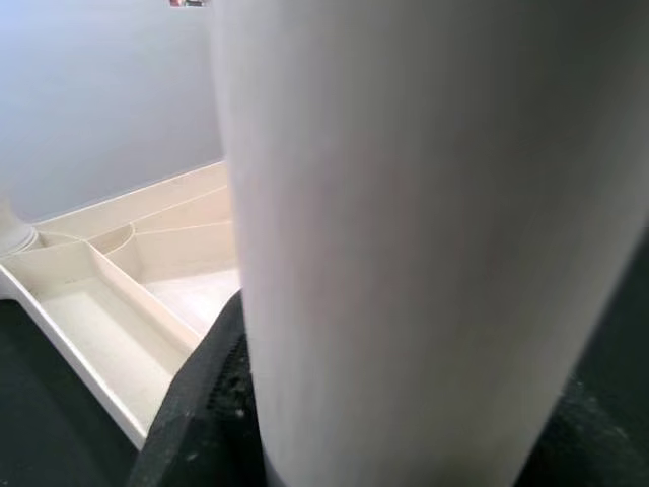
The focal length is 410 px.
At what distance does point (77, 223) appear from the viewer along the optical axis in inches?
12.56

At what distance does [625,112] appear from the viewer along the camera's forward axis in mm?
44

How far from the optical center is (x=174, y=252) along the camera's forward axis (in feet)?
1.07

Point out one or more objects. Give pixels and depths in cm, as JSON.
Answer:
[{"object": "leg", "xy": [406, 245], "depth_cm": 4.9}]

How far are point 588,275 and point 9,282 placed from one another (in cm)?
32.9

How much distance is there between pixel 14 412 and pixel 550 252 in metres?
0.27

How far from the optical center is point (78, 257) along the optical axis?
30.3 cm

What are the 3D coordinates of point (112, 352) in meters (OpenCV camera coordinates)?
(-0.131, 0.069, 0.250)

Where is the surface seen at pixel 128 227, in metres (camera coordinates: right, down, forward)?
(-0.160, -0.010, 0.332)

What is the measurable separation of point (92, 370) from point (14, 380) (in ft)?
0.18

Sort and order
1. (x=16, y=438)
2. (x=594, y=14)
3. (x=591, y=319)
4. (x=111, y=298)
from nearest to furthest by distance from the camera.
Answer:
(x=594, y=14) < (x=591, y=319) < (x=16, y=438) < (x=111, y=298)

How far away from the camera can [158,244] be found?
32.6cm

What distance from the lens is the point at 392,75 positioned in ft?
0.14

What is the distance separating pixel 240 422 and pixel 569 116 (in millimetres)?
58

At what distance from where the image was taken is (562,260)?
51 millimetres

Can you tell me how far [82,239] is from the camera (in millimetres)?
309

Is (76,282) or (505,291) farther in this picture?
(76,282)

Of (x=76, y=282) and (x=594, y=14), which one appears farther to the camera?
(x=76, y=282)
